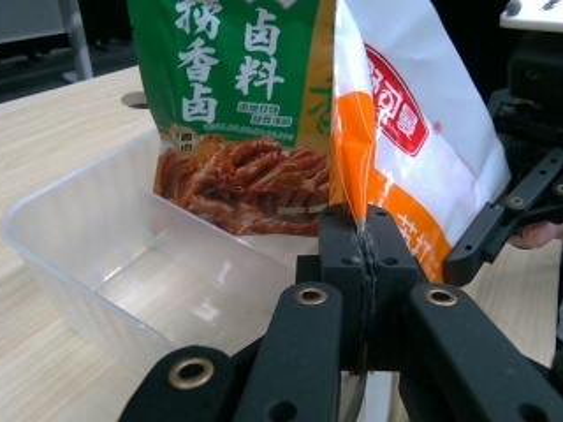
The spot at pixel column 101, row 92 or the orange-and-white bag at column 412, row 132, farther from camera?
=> spot at pixel column 101, row 92
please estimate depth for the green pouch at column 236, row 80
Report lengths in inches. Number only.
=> 9.7
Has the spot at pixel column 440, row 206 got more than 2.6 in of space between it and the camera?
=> yes
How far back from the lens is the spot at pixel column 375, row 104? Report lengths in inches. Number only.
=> 5.0
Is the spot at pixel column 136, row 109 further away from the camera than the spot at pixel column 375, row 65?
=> yes
